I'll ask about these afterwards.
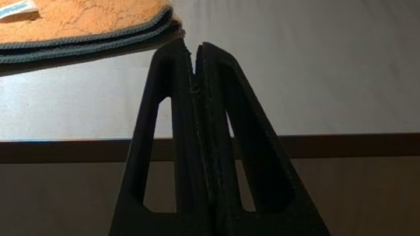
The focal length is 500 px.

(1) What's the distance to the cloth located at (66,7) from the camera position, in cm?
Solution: 36.8
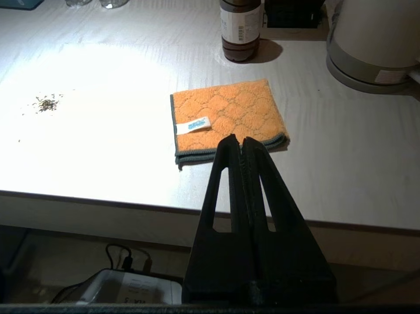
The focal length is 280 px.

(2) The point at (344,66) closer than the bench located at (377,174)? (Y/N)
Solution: N
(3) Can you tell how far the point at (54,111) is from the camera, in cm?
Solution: 46.3
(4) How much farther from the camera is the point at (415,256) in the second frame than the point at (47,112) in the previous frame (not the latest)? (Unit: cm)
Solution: 6.5
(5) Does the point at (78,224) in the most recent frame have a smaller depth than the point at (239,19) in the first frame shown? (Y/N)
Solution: N
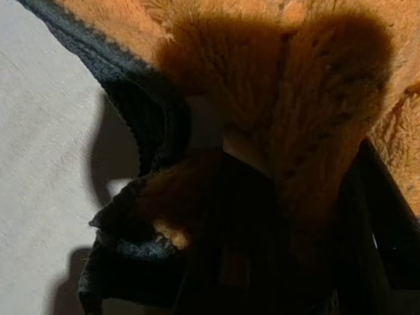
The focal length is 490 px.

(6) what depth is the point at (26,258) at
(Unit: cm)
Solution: 13.9
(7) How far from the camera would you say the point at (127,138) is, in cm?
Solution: 13.1
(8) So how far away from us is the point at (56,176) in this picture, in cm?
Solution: 13.6
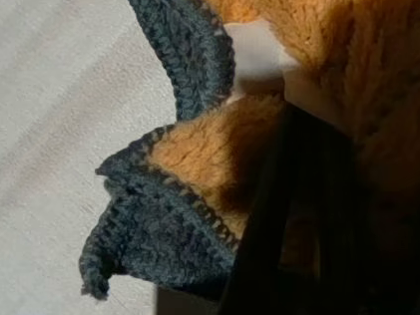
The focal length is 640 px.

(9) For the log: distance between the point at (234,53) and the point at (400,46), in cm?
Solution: 3.3
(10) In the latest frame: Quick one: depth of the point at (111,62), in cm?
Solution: 15.0
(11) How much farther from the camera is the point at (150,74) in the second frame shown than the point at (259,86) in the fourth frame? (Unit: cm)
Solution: 37.3
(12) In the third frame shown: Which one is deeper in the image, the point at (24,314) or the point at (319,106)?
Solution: point at (24,314)
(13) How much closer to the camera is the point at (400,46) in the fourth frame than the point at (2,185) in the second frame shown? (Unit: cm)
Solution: 29.7
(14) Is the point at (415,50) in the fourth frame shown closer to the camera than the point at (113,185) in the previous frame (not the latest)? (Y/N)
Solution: Y
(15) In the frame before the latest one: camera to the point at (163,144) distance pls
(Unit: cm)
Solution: 12.0
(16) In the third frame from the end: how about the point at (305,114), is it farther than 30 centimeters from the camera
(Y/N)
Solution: Y
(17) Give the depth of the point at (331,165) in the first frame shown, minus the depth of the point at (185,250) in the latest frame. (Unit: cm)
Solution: 19.5
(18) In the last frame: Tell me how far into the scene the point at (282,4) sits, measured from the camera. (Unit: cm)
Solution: 10.7
